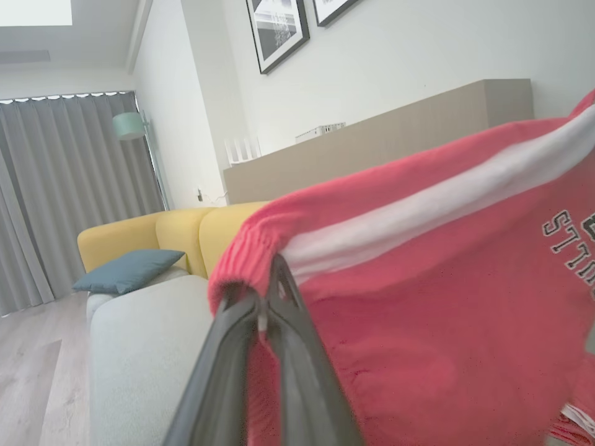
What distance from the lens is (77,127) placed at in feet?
10.04

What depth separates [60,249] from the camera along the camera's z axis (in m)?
2.94

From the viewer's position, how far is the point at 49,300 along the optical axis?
9.309 feet

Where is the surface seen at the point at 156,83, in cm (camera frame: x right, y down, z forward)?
(-126.3, -126.0, 261.6)

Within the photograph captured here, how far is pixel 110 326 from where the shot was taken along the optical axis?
105.1 cm

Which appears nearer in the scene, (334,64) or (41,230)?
(334,64)

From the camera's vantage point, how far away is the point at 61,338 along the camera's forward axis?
1.86 metres

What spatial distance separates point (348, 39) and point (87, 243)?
246.2 centimetres

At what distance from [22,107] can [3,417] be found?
305.9 centimetres

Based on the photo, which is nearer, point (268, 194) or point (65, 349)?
point (268, 194)

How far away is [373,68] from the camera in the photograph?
1213mm

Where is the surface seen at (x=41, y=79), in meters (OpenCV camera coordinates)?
(-2.651, -1.512, 2.832)

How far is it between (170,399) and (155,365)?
154mm

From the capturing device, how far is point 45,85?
2857mm

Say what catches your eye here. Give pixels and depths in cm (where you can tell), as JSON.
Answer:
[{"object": "blue pillow", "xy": [130, 270], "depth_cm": 155.1}, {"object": "garment", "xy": [452, 298]}]

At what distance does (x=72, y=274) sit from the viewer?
3.00m

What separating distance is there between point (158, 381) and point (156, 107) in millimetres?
2815

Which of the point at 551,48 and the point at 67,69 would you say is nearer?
the point at 551,48
